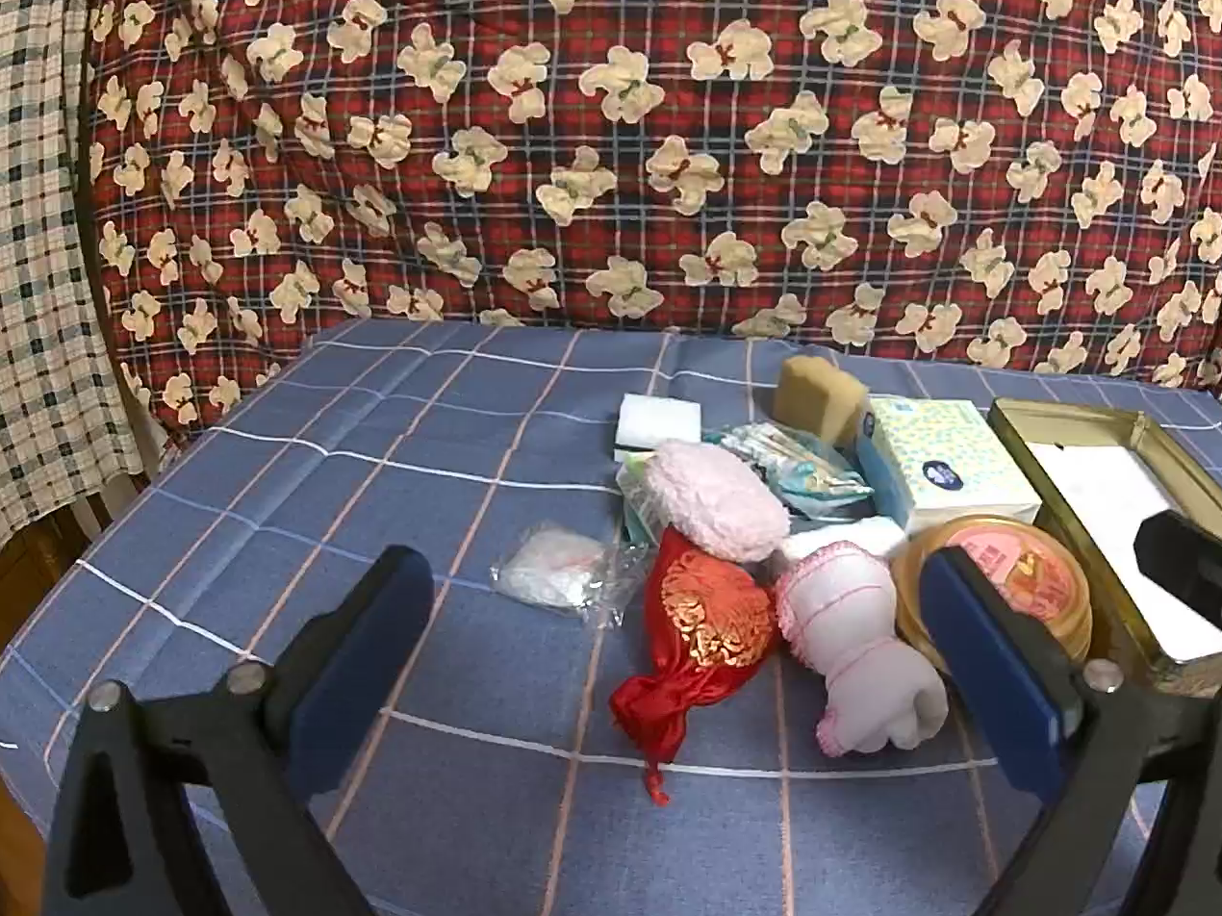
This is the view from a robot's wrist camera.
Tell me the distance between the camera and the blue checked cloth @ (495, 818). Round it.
I'd say 18 cm.
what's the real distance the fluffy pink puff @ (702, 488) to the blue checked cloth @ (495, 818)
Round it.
About 18 cm, straight-line.
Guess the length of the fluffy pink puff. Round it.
Somewhere around 8 cm.
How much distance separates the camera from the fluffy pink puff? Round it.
I'd estimate 28 cm.
